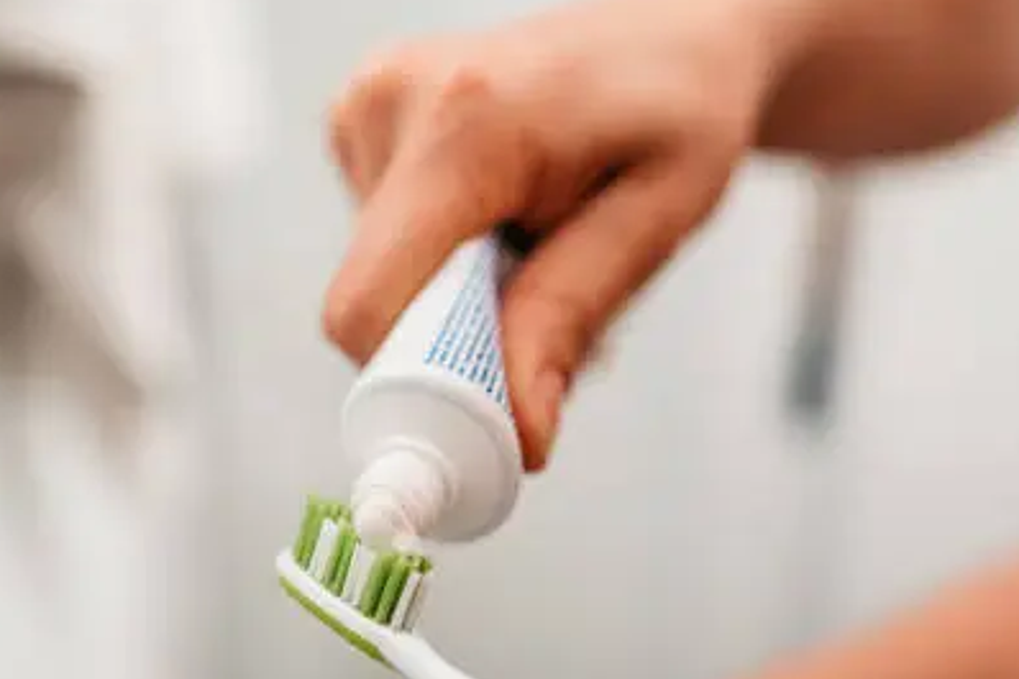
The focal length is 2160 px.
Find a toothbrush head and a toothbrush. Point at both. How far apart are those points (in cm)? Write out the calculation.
Toothbrush head: at (352, 580), depth ≈ 42.1 cm
Toothbrush: at (395, 644), depth ≈ 41.0 cm
Difference across the image ≈ 1.5 cm
Depth difference = 42.1 - 41.0 = 1.1 cm
Straight-line distance = √(difference across the image² + depth difference²) = √(1.5² + 1.1²) = 1.9 cm
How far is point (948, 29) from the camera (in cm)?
50.9
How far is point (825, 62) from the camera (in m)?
0.51
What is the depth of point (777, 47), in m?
0.49
